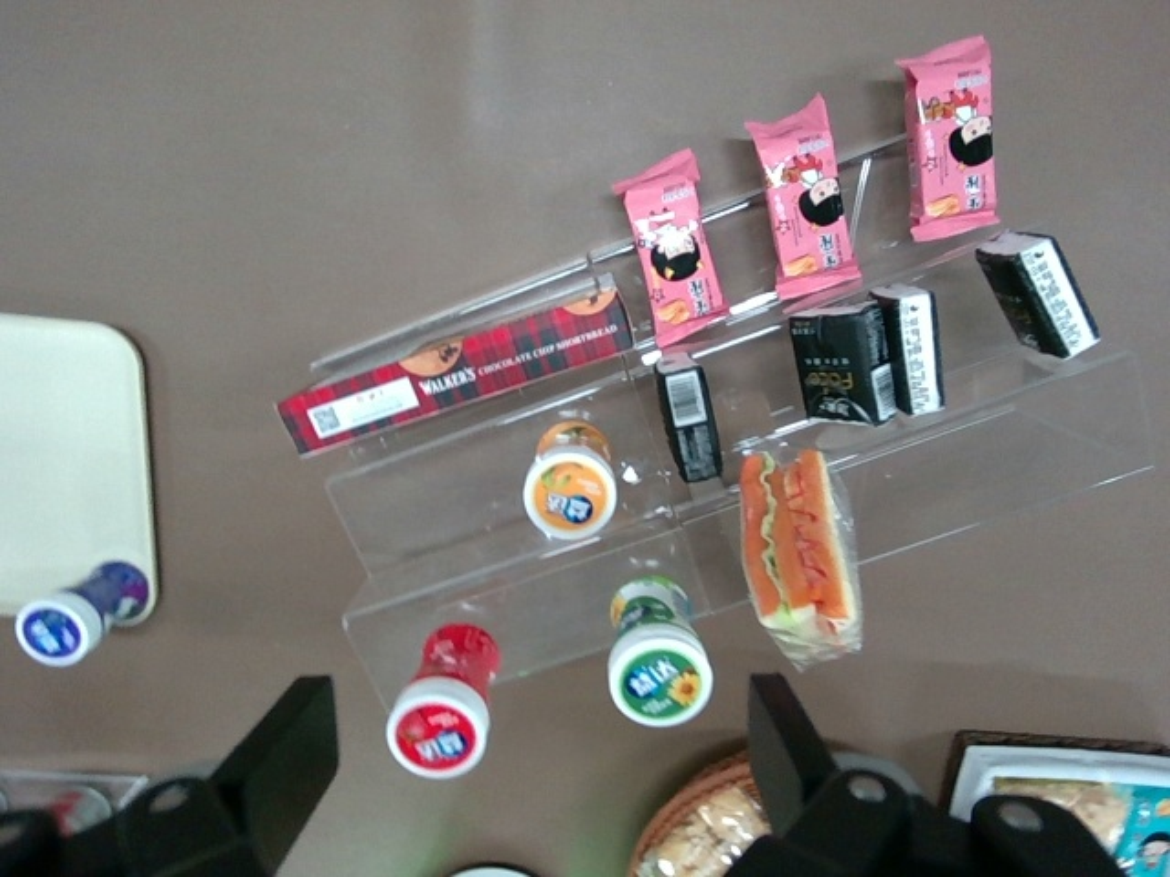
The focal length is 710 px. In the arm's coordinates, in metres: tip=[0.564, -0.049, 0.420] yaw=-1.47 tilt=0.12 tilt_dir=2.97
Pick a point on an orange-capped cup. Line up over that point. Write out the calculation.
Orange-capped cup: at (571, 490)
Where the gripper would land: (598, 381)
Gap right in the image ≈ -0.013 m
Gap up in the image ≈ -0.039 m
Image right, in the arm's axes = (cos(yaw), sin(yaw)) = (cos(-1.47), sin(-1.47)) = (0.101, -0.995)
Image up, in the arm's axes = (-sin(yaw), cos(yaw)) = (0.995, 0.101)
Move = gap right * image right + gap up * image up = -0.013 * (0.101, -0.995) + (-0.039) * (0.995, 0.101) = (-0.040, 0.009) m
Goal = tip + move = (0.564, -0.049) + (-0.040, 0.009) = (0.524, -0.040) m
Length of the move = sqrt((-0.040)^2 + 0.009^2) = 0.041 m
Lined up to begin with (within 0.02 m)? 0.041 >= 0.02, so no
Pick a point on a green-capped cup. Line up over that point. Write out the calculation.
Green-capped cup: at (659, 667)
Where the gripper would land: (598, 381)
Gap right in the image ≈ 0.035 m
Gap up in the image ≈ -0.119 m
Image right, in the arm's axes = (cos(yaw), sin(yaw)) = (cos(-1.47), sin(-1.47)) = (0.101, -0.995)
Image up, in the arm's axes = (-sin(yaw), cos(yaw)) = (0.995, 0.101)
Move = gap right * image right + gap up * image up = 0.035 * (0.101, -0.995) + (-0.119) * (0.995, 0.101) = (-0.115, -0.047) m
Goal = tip + move = (0.564, -0.049) + (-0.115, -0.047) = (0.449, -0.096) m
Length of the move = sqrt((-0.115)^2 + (-0.047)^2) = 0.124 m
Lined up to begin with (within 0.02 m)? 0.124 >= 0.02, so no
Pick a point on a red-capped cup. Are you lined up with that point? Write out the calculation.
Red-capped cup: at (441, 722)
Where the gripper would land: (598, 381)
Gap right in the image ≈ -0.084 m
Gap up in the image ≈ -0.152 m
Image right, in the arm's axes = (cos(yaw), sin(yaw)) = (cos(-1.47), sin(-1.47)) = (0.101, -0.995)
Image up, in the arm's axes = (-sin(yaw), cos(yaw)) = (0.995, 0.101)
Move = gap right * image right + gap up * image up = -0.084 * (0.101, -0.995) + (-0.152) * (0.995, 0.101) = (-0.160, 0.068) m
Goal = tip + move = (0.564, -0.049) + (-0.160, 0.068) = (0.404, 0.019) m
Length of the move = sqrt((-0.160)^2 + 0.068^2) = 0.174 m
Lined up (within 0.02 m)? 0.174 >= 0.02, so no
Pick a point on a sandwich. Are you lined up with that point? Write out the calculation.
Sandwich: at (799, 554)
Where the gripper would land: (598, 381)
Gap right in the image ≈ 0.108 m
Gap up in the image ≈ -0.057 m
Image right, in the arm's axes = (cos(yaw), sin(yaw)) = (cos(-1.47), sin(-1.47)) = (0.101, -0.995)
Image up, in the arm's axes = (-sin(yaw), cos(yaw)) = (0.995, 0.101)
Move = gap right * image right + gap up * image up = 0.108 * (0.101, -0.995) + (-0.057) * (0.995, 0.101) = (-0.046, -0.113) m
Goal = tip + move = (0.564, -0.049) + (-0.046, -0.113) = (0.518, -0.162) m
Length of the move = sqrt((-0.046)^2 + (-0.113)^2) = 0.122 m
Lined up (within 0.02 m)? 0.122 >= 0.02, so no
